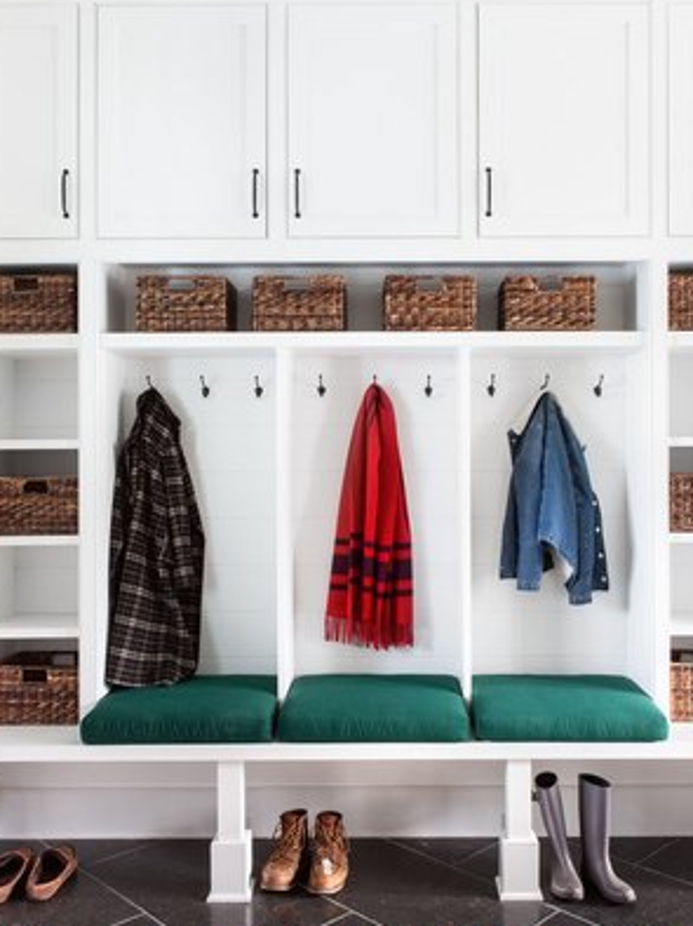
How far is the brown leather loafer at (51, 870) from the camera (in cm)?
275.8
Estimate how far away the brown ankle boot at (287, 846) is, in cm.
273.6
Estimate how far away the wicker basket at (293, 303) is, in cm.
284.0
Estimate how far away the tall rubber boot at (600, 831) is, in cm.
268.4
